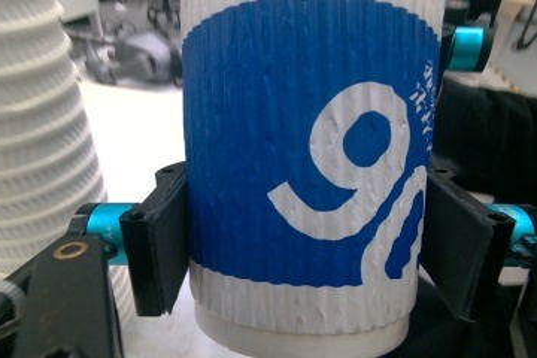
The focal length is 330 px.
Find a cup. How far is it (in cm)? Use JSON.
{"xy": [306, 163], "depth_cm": 7.0}
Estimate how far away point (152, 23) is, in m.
2.763
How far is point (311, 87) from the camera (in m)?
0.067
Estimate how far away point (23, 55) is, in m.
0.128
